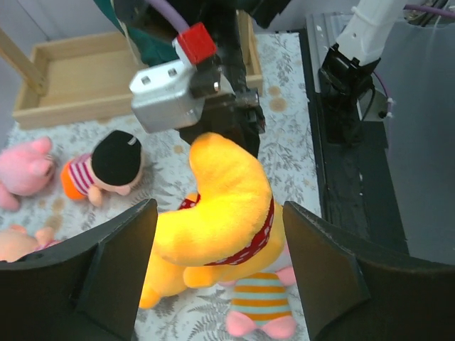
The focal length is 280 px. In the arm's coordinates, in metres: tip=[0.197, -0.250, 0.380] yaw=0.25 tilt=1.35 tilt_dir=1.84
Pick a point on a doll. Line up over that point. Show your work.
Doll: pixel (111, 168)
Where the gripper would land: (226, 226)
Error right in the picture: about -0.231 m
Error up in the picture: about 0.184 m
Picture right, in the arm's axes = (cos(yaw), sin(yaw)) = (cos(0.25), sin(0.25)) = (0.969, 0.247)
Picture up, in the arm's axes = (-sin(yaw), cos(yaw)) = (-0.247, 0.969)
Move = error right * picture right + error up * picture up = -0.231 * (0.969, 0.247) + 0.184 * (-0.247, 0.969) = (-0.269, 0.121) m
Target = tip + move = (0.197, -0.250) + (-0.269, 0.121) = (-0.072, -0.129) m
Length of the move = sqrt((-0.269)^2 + 0.121^2) = 0.295 m
Lined up to begin with (within 0.02 m)? 0.295 >= 0.02, so no
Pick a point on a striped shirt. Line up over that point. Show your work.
Striped shirt: pixel (82, 181)
Where the gripper would land: (226, 226)
Error right in the picture: about -0.289 m
Error up in the picture: about 0.167 m
Picture right, in the arm's axes = (cos(yaw), sin(yaw)) = (cos(0.25), sin(0.25)) = (0.969, 0.247)
Picture up, in the arm's axes = (-sin(yaw), cos(yaw)) = (-0.247, 0.969)
Move = error right * picture right + error up * picture up = -0.289 * (0.969, 0.247) + 0.167 * (-0.247, 0.969) = (-0.321, 0.090) m
Target = tip + move = (0.197, -0.250) + (-0.321, 0.090) = (-0.124, -0.160) m
Length of the move = sqrt((-0.321)^2 + 0.090^2) = 0.333 m
Lined up to begin with (within 0.02 m)? 0.333 >= 0.02, so no
